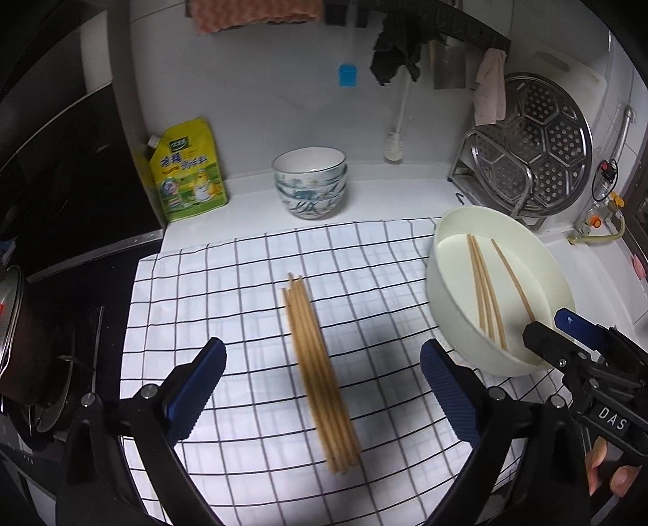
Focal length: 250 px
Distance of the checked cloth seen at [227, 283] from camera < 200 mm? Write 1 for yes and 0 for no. 0
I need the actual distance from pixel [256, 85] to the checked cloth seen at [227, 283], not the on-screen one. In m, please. Just about 0.321 m.
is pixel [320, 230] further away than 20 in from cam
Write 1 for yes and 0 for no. 0
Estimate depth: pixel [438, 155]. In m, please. 0.508 m, roughly.
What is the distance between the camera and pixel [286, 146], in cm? 41.6 cm.
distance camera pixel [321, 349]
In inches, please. Close to 10.9 in.
